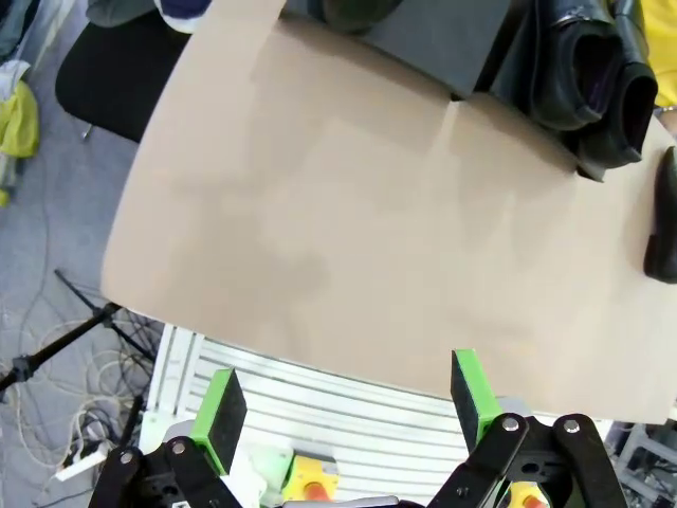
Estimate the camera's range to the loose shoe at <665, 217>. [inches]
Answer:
20.9 inches.
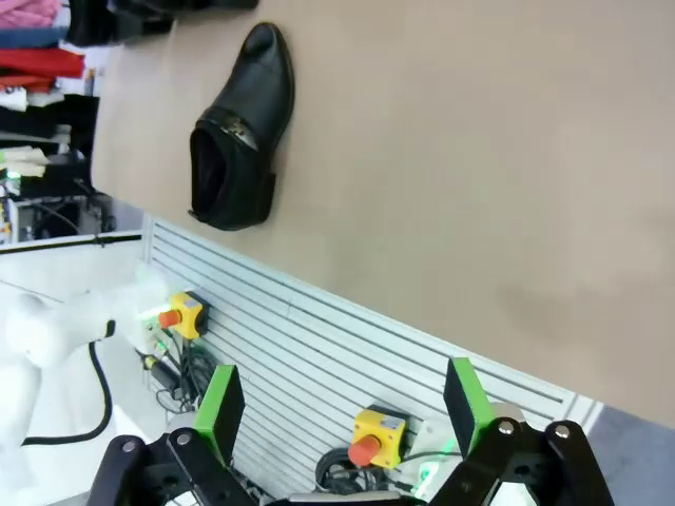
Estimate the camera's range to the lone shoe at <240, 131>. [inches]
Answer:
16.2 inches.
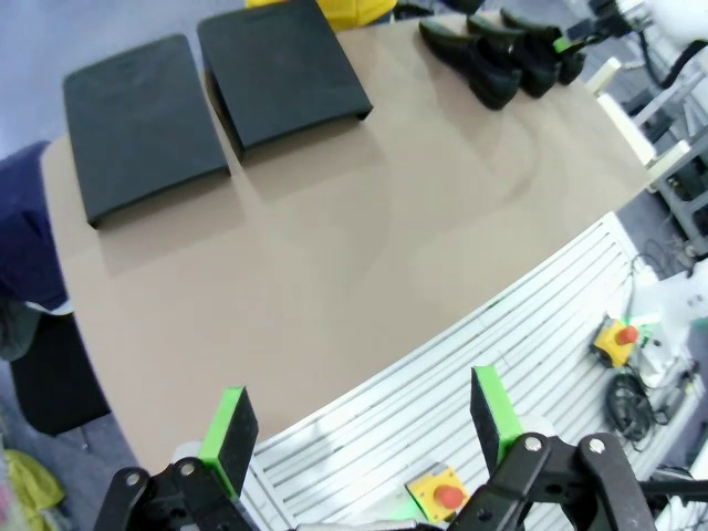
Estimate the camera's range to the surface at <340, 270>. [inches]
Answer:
22.2 inches.
